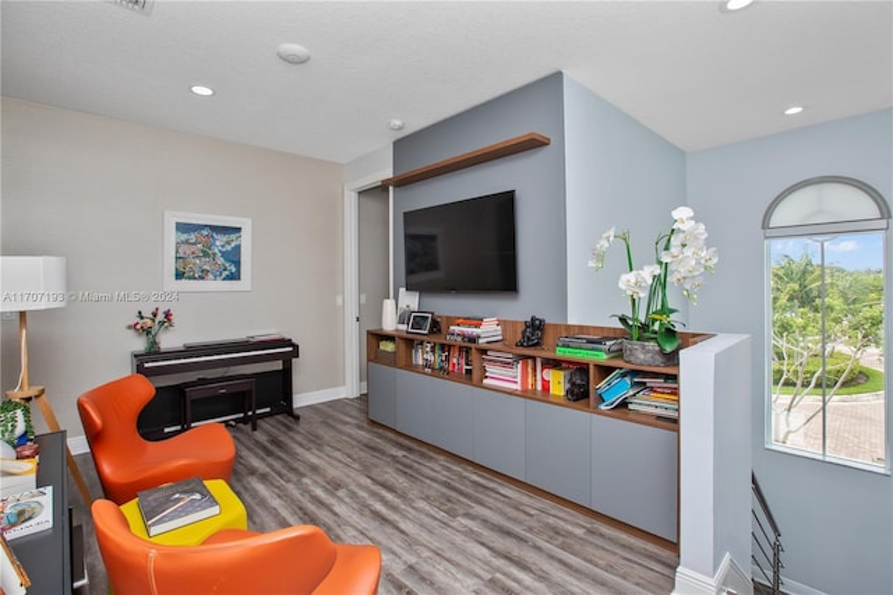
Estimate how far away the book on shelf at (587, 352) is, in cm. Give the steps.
Edge pixels: (555, 350), (617, 355)
Real size ≈ 36.3 cm
Size in pixels = √((617 − 555)² + (355 − 350)²) = 62 px
Focal length ≈ 440 px
Distance = focal length × real size / size in pixels = 440 × 36.3 / 62 = 257.6 cm
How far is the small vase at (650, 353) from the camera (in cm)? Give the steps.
Edge pixels: (622, 351), (678, 355)
Real size ≈ 29.2 cm
Size in pixels = √((678 − 622)² + (355 − 351)²) = 56 px
Distance = focal length × real size / size in pixels = 440 × 29.2 / 56 = 229.4 cm
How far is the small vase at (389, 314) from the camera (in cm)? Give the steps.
Edge pixels: (389, 298), (389, 331)
Real size ≈ 30.4 cm
Size in pixels = 331 − 298 = 33 px
Distance = focal length × real size / size in pixels = 440 × 30.4 / 33 = 405.3 cm
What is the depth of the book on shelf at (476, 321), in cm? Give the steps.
Edge pixels: (453, 322), (499, 322)
Real size ≈ 35.7 cm
Size in pixels = 499 − 453 = 46 px
Distance = focal length × real size / size in pixels = 440 × 35.7 / 46 = 341.5 cm
